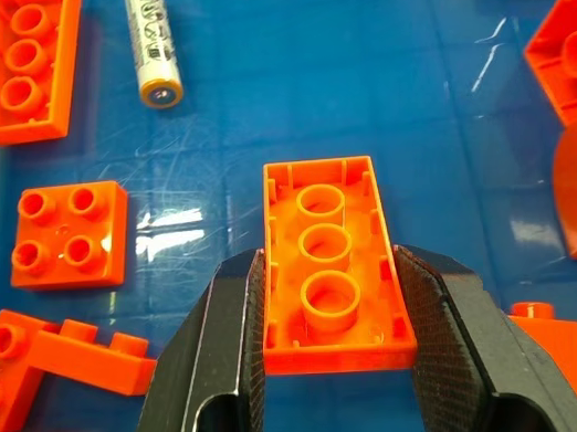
Q1. How wide should I open the fingers to get around the upside-down orange brick in m?
A1. The estimated width of the upside-down orange brick is 0.029 m.

Q2. how far away is the upside-down orange brick from the camera in this shot
Report lengths in m.
A2. The upside-down orange brick is at a depth of 0.096 m.

